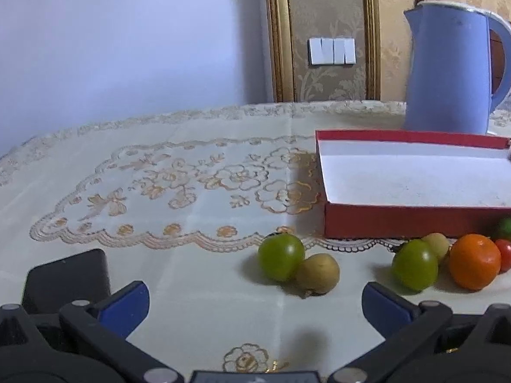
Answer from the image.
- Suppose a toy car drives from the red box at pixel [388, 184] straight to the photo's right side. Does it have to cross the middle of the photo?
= no
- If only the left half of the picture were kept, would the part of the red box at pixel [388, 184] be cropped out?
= yes
